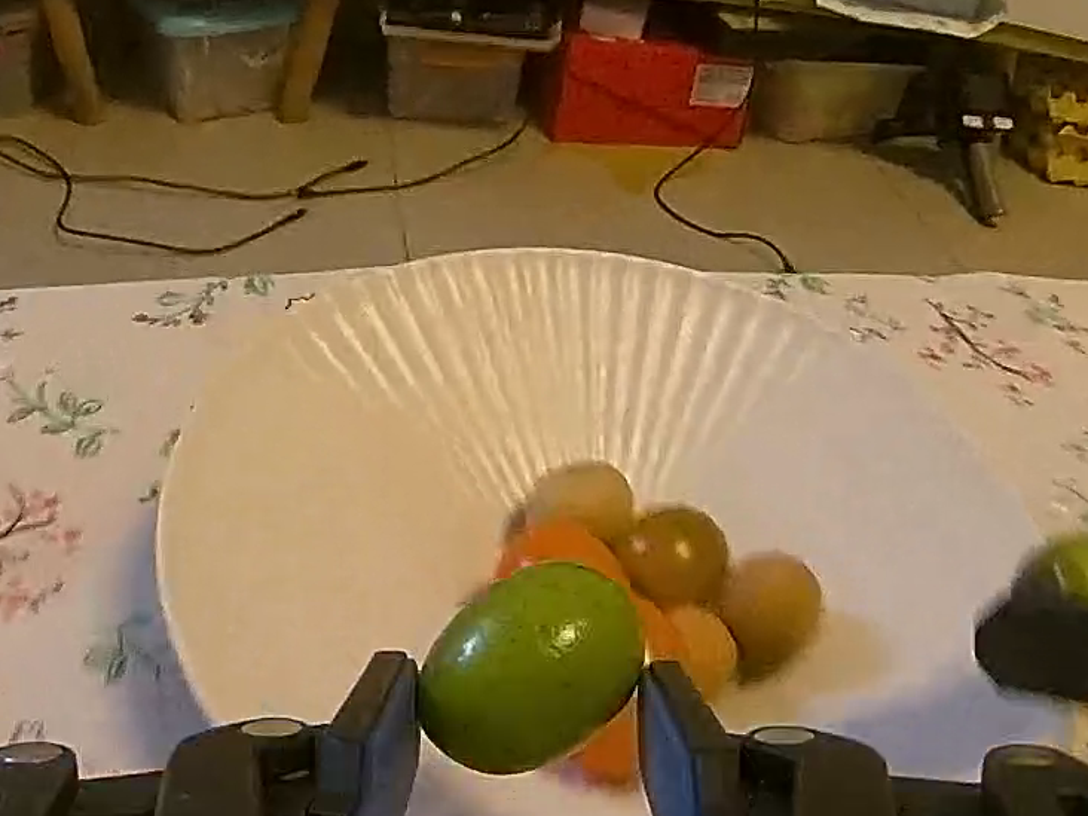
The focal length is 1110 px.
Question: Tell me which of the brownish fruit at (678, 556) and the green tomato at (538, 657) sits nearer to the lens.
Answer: The green tomato

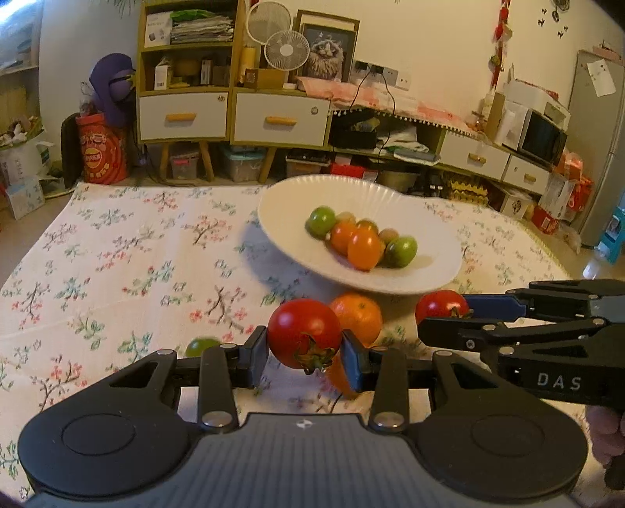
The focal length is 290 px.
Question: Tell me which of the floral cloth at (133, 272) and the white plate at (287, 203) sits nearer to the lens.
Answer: The floral cloth

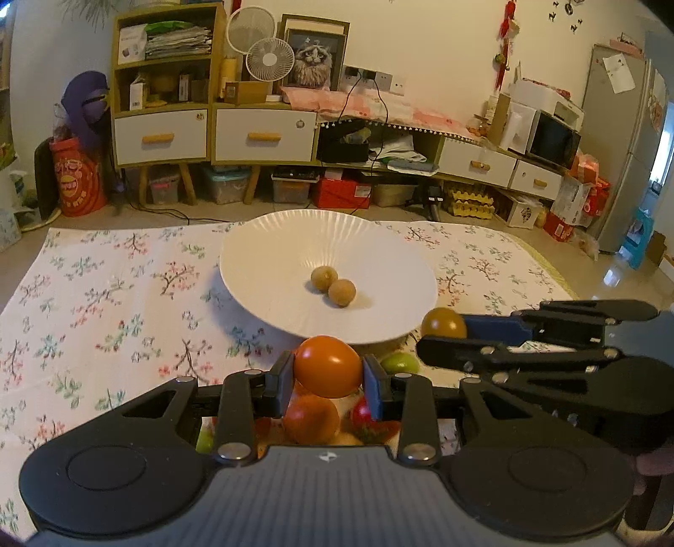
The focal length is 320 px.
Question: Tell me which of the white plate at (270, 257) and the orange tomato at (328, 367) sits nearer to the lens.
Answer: The orange tomato

